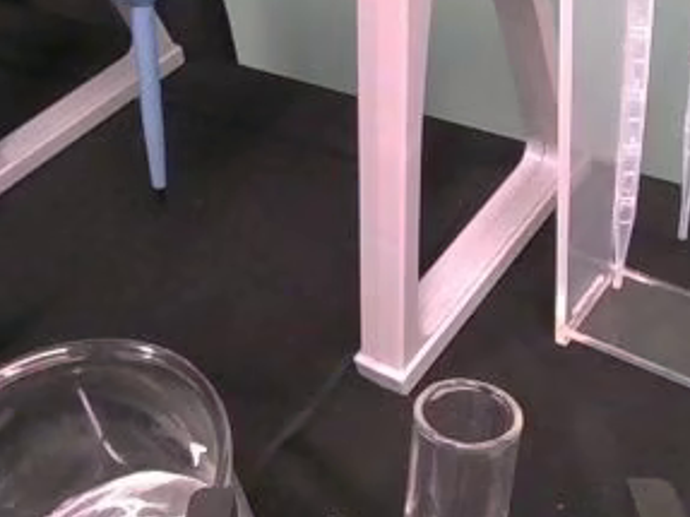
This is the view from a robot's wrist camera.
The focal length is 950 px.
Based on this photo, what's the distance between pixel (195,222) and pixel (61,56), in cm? 22.4 cm
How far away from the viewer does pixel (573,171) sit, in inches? 13.5 in
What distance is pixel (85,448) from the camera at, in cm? 30.1 cm
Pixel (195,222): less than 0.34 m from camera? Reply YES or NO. NO
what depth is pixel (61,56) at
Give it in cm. 64.5 cm
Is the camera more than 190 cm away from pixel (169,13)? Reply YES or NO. NO
